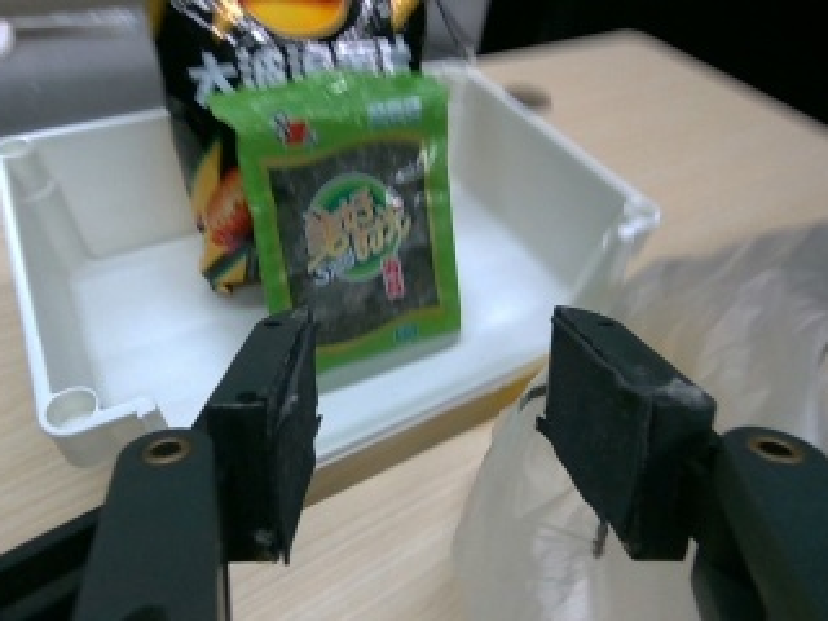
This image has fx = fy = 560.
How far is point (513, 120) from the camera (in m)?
0.358
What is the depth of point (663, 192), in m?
0.448
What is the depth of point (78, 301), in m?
0.314
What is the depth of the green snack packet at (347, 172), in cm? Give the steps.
Physical size: about 13.8 cm
Opposite edges: (323, 75), (392, 349)
Size in pixels = sqrt((392 - 323)^2 + (349 - 75)^2) = 283 px
Distance from the camera = focal length * physical size / size in pixels = 560 * 13.8 / 283 = 27.3 cm
